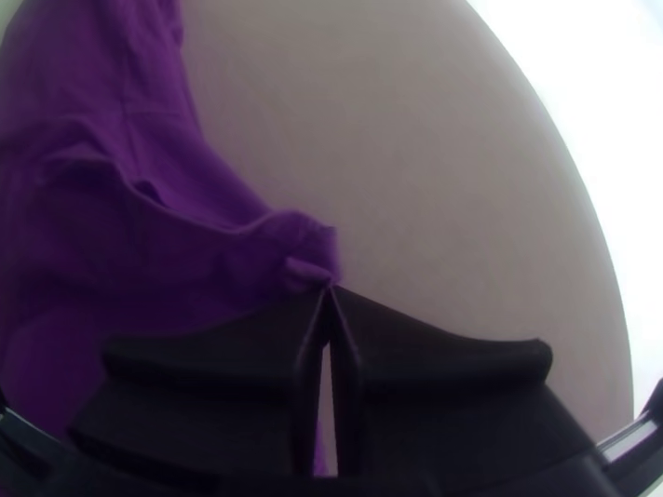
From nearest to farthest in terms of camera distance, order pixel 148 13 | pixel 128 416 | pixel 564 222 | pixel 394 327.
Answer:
pixel 128 416
pixel 394 327
pixel 148 13
pixel 564 222

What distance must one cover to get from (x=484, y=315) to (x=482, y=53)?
196 mm

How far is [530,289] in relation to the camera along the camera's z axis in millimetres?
167

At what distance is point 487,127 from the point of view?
0.18 metres

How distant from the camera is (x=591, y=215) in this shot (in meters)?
0.19

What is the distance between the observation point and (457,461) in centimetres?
3.2

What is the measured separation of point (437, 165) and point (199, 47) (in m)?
0.16

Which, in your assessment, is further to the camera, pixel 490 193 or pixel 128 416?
pixel 490 193

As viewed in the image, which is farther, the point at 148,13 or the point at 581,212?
the point at 581,212

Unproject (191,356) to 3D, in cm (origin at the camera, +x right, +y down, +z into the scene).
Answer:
(-2.0, 1.7, 4.2)

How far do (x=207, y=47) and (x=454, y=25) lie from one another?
0.630 ft

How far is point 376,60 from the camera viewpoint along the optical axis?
17.4 centimetres

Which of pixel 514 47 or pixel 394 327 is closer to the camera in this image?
pixel 394 327

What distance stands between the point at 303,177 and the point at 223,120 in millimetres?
52

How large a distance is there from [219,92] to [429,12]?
0.18 m

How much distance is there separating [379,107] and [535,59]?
0.650 feet

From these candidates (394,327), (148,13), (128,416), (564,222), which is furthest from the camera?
(564,222)

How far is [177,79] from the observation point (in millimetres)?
137

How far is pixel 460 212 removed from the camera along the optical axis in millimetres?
165

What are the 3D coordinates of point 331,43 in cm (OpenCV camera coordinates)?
(0.0, -12.7, 17.0)

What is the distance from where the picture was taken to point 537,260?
0.563 ft

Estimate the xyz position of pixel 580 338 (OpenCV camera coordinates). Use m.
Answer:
(0.176, 0.070, 0.170)

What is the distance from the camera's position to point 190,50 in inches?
5.88
